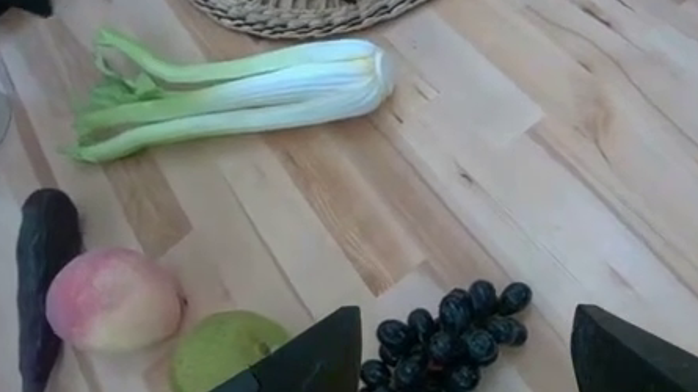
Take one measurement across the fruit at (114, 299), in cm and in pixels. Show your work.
True size ≈ 6.8 cm
Edges: (114, 248), (114, 350)
Size in pixels = 350 − 248 = 102 px
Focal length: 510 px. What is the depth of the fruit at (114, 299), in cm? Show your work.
Distance from the camera = focal length × true size / size in pixels = 510 × 6.8 / 102 = 34.0 cm
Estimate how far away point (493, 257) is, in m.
0.340
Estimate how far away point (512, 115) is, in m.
0.370
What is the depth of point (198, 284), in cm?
39.1
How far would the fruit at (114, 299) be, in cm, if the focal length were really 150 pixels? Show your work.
Distance from the camera = focal length × true size / size in pixels = 150 × 6.8 / 102 = 10.0 cm
